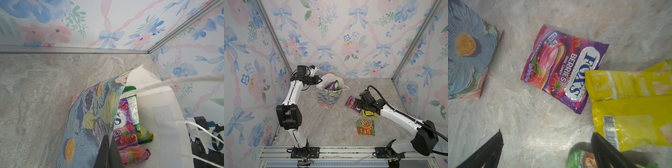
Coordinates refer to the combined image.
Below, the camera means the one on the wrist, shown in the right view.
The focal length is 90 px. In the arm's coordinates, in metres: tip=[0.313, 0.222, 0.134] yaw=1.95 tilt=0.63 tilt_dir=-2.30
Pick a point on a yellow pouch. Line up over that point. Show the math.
Yellow pouch: pixel (638, 104)
Where the gripper would land: (562, 113)
Error right in the picture: about 0.114 m
Error up in the picture: about 0.026 m
Picture right, in the arm's axes = (cos(yaw), sin(yaw)) = (cos(1.95), sin(1.95)) = (-0.370, 0.929)
Picture up, in the arm's axes = (-sin(yaw), cos(yaw)) = (-0.929, -0.370)
Move = error right * picture right + error up * picture up = 0.114 * (-0.370, 0.929) + 0.026 * (-0.929, -0.370) = (-0.066, 0.096) m
Goal = tip + move = (0.313, 0.222) + (-0.066, 0.096) = (0.247, 0.318) m
Length of the move = sqrt((-0.066)^2 + 0.096^2) = 0.116 m
Lined up to begin with (within 0.02 m)? 0.116 >= 0.02, so no
